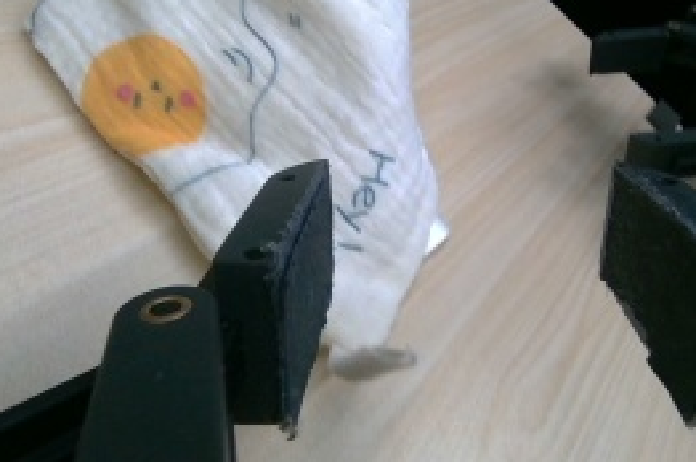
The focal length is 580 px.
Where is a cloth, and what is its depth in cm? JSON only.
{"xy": [253, 62], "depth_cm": 16.0}
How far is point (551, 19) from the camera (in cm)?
41.2
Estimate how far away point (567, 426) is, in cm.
18.9
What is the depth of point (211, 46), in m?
0.158
